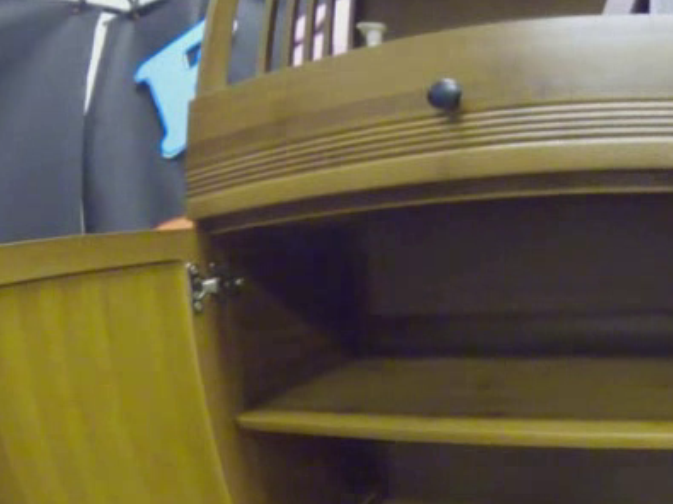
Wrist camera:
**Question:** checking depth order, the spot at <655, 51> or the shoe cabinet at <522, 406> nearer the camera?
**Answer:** The spot at <655, 51>.

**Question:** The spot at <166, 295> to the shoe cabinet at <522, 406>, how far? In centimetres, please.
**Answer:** 36.7 cm.

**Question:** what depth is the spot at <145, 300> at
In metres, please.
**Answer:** 0.493 m.

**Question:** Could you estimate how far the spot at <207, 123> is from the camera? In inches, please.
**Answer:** 20.5 in.

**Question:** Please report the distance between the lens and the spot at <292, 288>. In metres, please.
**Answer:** 0.693 m.

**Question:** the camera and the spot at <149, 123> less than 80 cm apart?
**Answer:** Nope.

